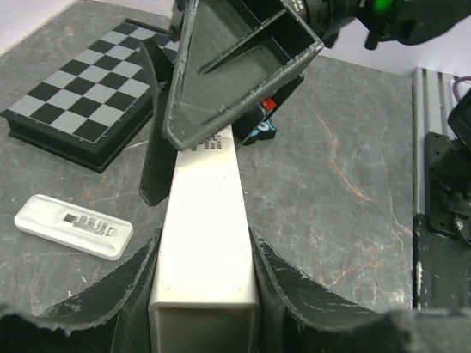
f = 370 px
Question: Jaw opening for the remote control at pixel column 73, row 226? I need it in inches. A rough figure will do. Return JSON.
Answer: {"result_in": 2}

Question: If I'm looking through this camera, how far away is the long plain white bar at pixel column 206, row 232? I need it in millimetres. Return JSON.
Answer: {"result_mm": 121}

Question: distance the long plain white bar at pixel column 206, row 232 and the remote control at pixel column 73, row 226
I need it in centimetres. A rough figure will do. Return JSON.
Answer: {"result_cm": 33}

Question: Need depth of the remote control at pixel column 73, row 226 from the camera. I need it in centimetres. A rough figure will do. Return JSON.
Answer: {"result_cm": 41}

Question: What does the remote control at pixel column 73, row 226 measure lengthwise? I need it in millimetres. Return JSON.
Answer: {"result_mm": 134}

